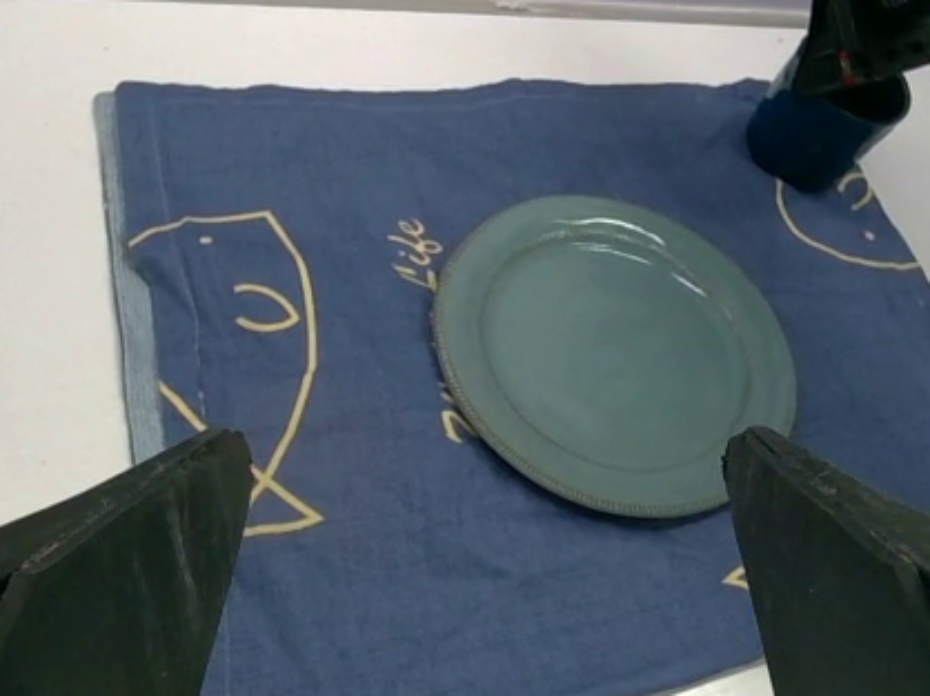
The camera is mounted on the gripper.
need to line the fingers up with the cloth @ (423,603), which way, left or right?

left

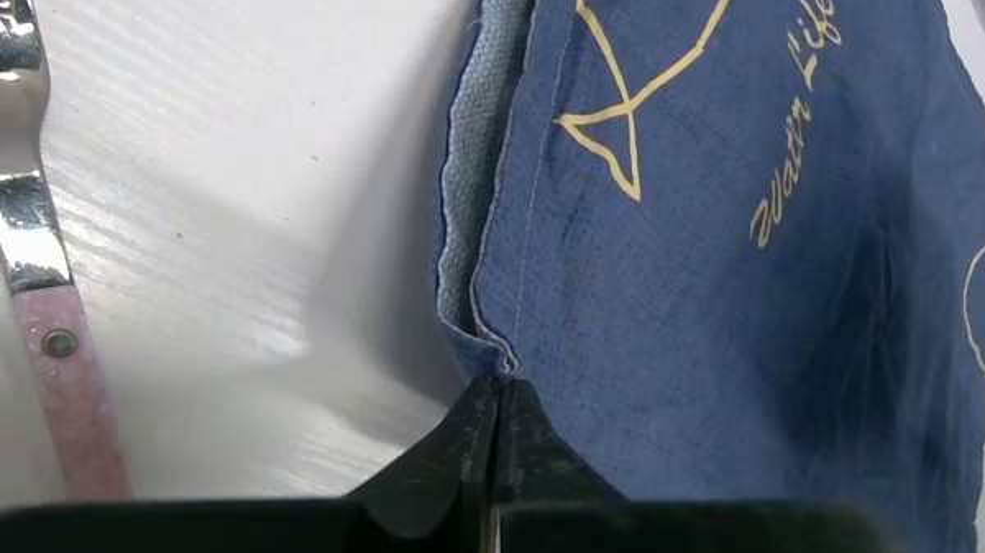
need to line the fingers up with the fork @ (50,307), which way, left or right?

left

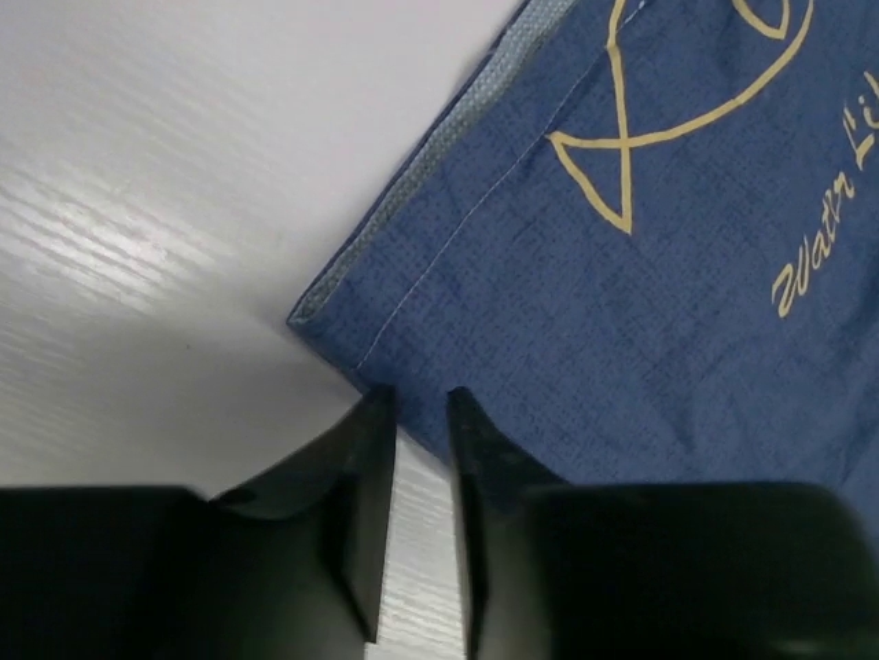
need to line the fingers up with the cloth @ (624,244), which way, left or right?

right

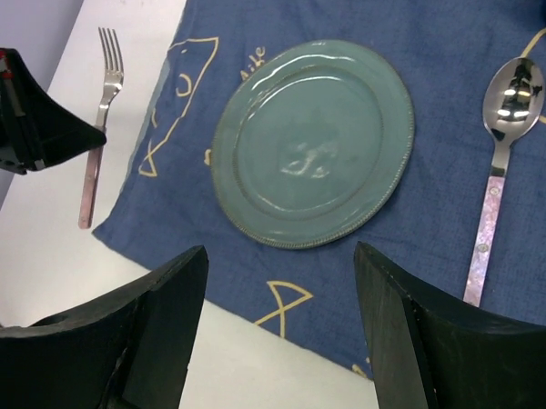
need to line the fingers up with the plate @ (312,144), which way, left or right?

right

